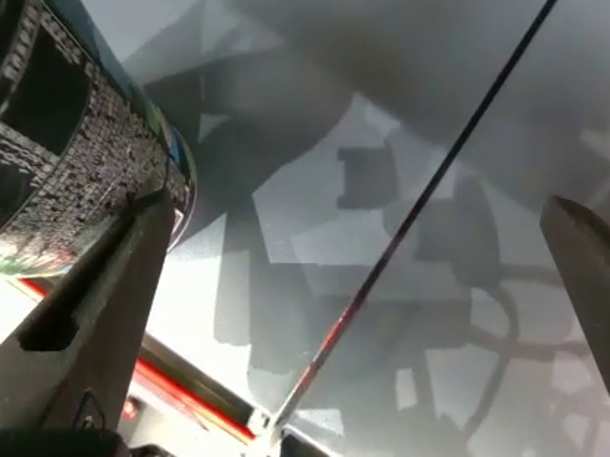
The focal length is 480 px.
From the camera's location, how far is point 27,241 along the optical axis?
97 mm

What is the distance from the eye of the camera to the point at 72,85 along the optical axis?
8.8cm

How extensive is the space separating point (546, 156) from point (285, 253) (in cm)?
12.1

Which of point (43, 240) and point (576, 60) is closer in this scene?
point (43, 240)

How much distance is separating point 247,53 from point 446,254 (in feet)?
0.388

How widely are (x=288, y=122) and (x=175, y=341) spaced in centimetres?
9.7

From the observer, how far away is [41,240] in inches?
3.92

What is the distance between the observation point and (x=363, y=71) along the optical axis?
0.206 m

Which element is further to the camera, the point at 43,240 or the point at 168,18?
the point at 168,18

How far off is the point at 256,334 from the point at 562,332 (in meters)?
0.123

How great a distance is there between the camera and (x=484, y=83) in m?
0.208

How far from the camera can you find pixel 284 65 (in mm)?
203

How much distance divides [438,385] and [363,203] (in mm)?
77

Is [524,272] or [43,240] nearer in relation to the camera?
[43,240]

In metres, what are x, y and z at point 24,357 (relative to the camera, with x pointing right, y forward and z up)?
(-0.042, 0.074, -0.020)

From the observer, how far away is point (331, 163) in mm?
197

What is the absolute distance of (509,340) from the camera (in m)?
0.189

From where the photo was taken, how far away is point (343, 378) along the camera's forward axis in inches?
7.18

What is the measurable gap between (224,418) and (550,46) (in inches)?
8.37

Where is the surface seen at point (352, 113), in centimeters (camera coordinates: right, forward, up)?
(2.0, 20.2, 4.8)

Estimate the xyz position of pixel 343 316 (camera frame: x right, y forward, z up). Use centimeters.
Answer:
(1.5, 18.6, -3.4)
